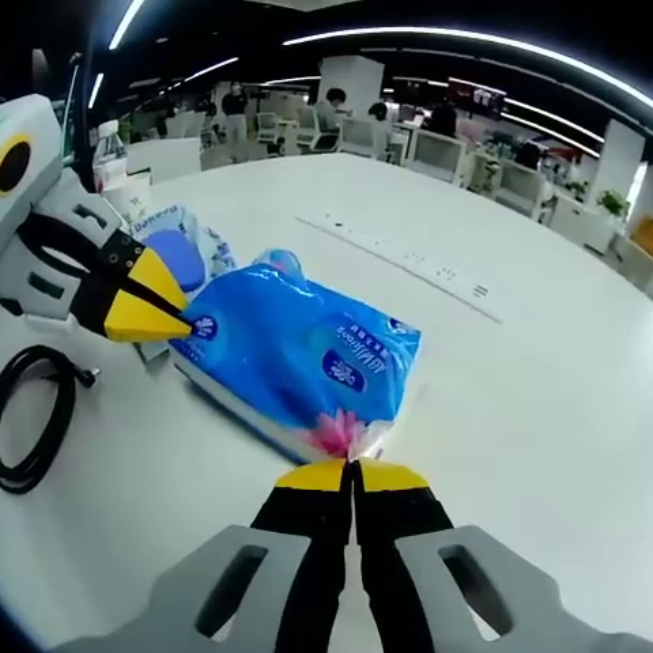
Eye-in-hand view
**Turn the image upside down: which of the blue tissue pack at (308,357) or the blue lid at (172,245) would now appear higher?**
The blue tissue pack.

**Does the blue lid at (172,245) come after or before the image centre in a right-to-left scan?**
After.

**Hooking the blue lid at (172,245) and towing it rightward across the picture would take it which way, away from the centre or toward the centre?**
Toward the centre.

